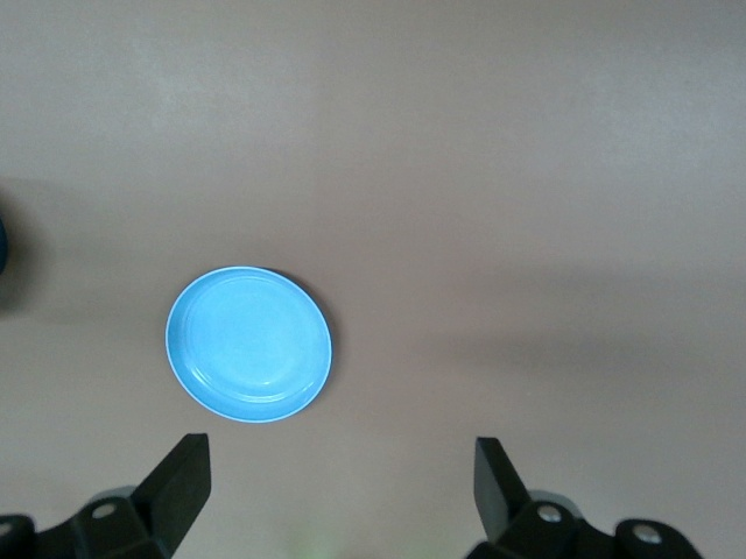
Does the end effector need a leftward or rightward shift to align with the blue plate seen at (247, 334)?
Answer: left
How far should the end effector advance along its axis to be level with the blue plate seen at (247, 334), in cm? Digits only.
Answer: 38.1
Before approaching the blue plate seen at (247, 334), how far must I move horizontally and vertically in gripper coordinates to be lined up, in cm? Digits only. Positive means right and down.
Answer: [-14.1, 4.9]
